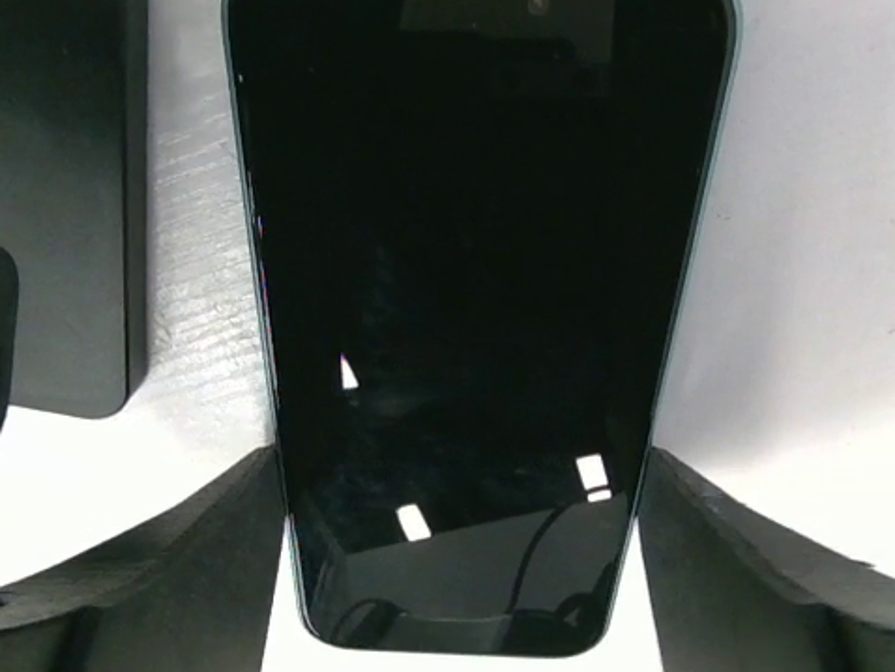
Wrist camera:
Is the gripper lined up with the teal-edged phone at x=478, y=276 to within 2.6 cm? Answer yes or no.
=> No
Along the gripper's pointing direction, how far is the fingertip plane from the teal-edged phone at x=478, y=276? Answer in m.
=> 0.006 m
